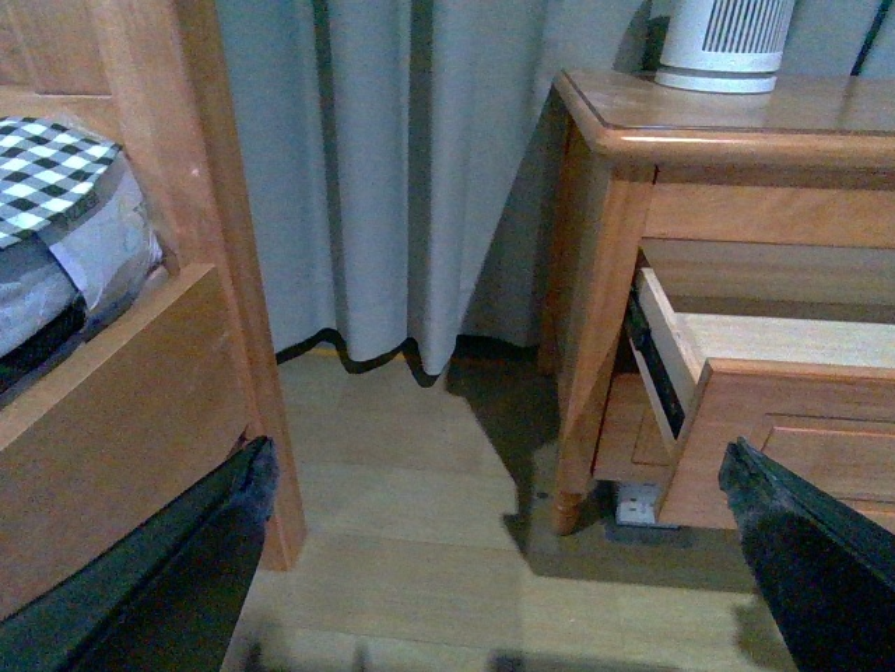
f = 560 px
The horizontal offset in the image from the tool tip to the drawer at (803,388) is 211mm right.
For the fingertips to be even with the drawer at (803,388), the arm must advance 203mm.
